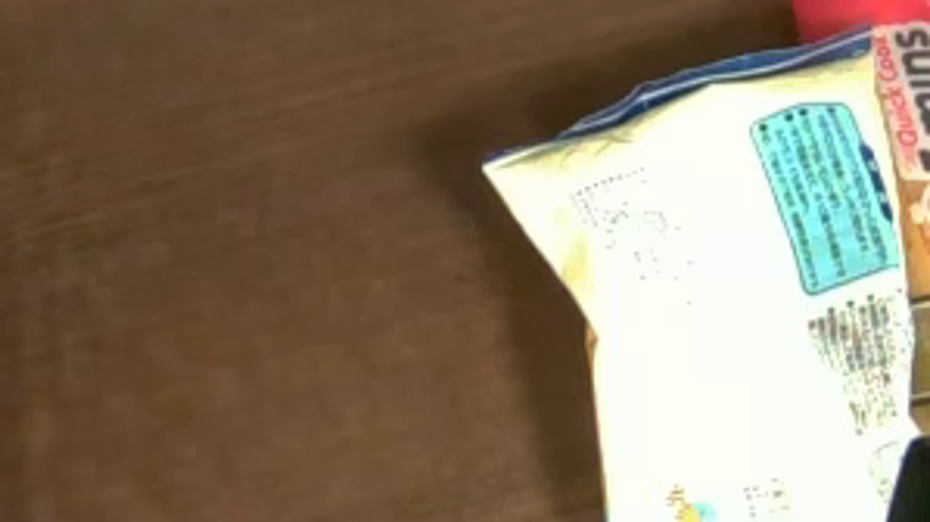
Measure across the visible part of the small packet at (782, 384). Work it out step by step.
True size ≈ 9.6 cm
Endpoints: (598, 419), (913, 361)
Apparent size = √((913 - 598)² + (419 - 361)²) = 320 px
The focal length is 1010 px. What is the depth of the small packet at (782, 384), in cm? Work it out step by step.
Distance from the camera = focal length × true size / apparent size = 1010 × 9.6 / 320 = 30.3 cm
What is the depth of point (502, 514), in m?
0.340
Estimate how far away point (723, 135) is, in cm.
33.1
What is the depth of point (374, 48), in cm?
40.8
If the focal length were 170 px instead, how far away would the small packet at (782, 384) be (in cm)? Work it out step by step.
Distance from the camera = focal length × true size / apparent size = 170 × 9.6 / 320 = 5.1 cm
